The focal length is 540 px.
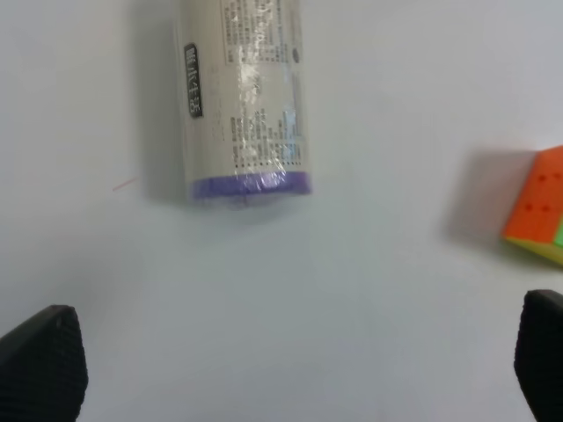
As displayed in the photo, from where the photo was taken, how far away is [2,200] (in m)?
0.294

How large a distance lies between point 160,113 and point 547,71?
0.729 feet

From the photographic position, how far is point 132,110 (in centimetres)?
29.8

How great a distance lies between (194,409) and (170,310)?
0.056 metres

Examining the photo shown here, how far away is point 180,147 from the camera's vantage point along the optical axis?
0.300 metres

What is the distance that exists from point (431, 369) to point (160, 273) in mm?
162

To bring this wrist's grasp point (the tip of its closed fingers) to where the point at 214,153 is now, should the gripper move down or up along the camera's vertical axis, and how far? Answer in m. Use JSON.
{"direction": "up", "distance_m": 0.055}

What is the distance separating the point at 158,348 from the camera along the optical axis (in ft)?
0.980

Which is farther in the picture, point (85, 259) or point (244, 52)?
point (85, 259)

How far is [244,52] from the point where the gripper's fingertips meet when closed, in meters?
0.156

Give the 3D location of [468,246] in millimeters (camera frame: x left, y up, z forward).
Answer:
(-106, -20, 309)

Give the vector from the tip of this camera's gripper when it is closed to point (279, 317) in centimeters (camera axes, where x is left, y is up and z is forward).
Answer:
(0.6, -3.2, 18.3)

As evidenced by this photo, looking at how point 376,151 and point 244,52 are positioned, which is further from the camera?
point 376,151

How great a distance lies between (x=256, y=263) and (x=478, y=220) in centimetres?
12.9

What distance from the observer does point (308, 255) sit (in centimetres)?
30.4

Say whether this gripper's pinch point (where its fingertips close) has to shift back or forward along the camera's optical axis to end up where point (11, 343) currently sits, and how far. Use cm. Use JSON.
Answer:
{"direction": "back", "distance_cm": 2.2}

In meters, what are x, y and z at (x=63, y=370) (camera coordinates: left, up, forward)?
(0.045, -0.032, 0.110)

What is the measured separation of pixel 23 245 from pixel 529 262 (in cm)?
28.3

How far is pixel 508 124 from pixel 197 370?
8.86 inches

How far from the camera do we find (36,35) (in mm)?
295

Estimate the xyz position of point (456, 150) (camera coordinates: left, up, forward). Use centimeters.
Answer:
(-9.8, 3.5, 30.9)

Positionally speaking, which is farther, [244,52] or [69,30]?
[69,30]

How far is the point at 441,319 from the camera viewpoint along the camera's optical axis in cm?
30.8

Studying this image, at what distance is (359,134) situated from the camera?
1.003ft

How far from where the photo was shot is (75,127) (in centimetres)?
29.6
